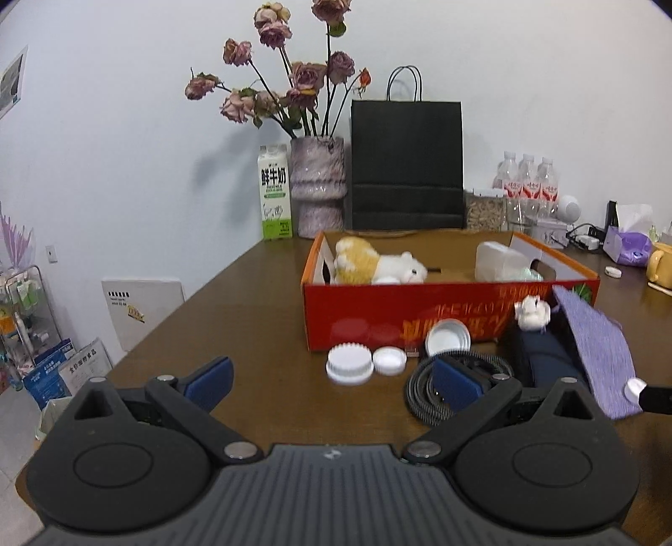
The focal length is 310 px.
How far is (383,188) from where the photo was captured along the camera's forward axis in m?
0.68

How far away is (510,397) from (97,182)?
1293mm

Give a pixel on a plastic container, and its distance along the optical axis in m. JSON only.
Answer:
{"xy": [500, 262], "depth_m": 0.375}

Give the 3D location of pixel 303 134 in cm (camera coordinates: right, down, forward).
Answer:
(-7.2, -35.0, 69.3)

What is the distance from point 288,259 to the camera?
60.4 centimetres

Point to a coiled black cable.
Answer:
[420, 391]

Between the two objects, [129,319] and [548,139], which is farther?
[129,319]

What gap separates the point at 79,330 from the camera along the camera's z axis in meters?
1.16

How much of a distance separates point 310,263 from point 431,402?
18.6 cm

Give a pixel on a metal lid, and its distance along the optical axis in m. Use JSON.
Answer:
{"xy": [447, 339], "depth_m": 0.271}

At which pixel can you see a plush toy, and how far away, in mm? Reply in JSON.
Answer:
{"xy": [378, 264], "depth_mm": 400}

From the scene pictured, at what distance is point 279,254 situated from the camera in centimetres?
63.2

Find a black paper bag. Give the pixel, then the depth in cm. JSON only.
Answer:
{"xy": [406, 164], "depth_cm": 65.8}

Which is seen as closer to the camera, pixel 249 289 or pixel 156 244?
pixel 249 289

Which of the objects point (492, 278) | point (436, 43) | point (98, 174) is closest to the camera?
point (492, 278)

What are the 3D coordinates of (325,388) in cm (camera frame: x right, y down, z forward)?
(-0.7, 9.0, 25.4)

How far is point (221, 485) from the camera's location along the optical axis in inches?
1.82

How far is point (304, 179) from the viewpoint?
69.0cm

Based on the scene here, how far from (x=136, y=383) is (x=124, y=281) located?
0.96 metres

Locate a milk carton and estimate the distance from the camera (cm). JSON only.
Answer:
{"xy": [275, 193], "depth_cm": 73.1}

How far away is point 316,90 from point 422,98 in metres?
0.31

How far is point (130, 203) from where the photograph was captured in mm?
895

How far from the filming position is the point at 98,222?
0.94 meters
